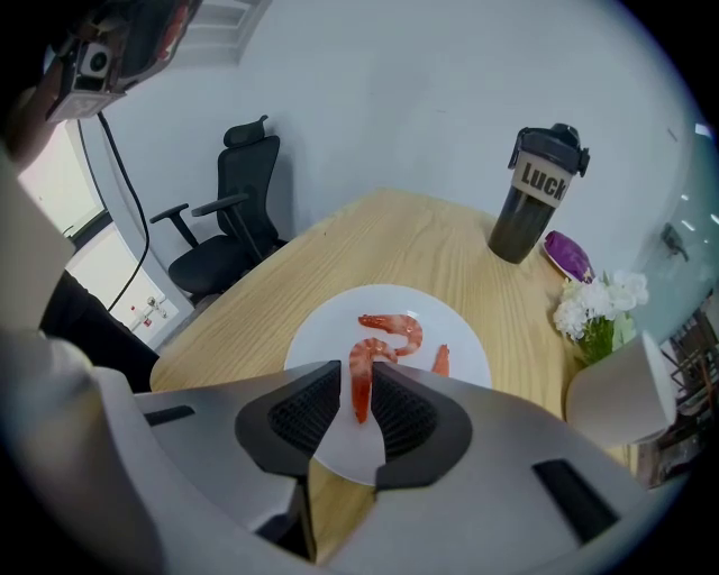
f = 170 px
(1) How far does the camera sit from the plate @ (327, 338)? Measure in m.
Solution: Around 0.139 metres.
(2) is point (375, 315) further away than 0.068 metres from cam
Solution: Yes.
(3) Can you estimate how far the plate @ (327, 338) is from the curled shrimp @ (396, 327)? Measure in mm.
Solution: Around 61 millimetres.
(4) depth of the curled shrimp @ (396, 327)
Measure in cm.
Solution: Around 14.7 centimetres.
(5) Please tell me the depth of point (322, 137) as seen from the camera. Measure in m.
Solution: Around 0.718 metres.
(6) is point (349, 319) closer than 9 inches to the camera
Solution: Yes.
